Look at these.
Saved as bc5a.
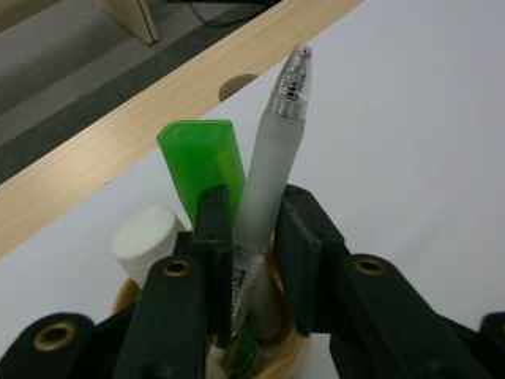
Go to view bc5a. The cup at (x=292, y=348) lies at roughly 10.3 cm from the camera.
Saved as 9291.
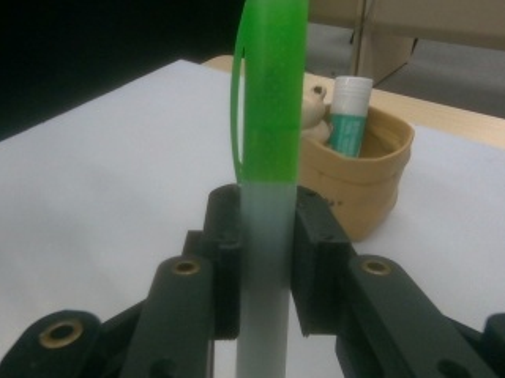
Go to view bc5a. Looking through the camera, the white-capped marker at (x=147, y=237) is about 11.9 cm away.
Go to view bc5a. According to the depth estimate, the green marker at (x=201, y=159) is 9.2 cm from the camera.
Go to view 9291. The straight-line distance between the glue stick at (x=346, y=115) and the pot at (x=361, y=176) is 4.7 cm.
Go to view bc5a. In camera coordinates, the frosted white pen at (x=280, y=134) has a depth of 8.5 cm.
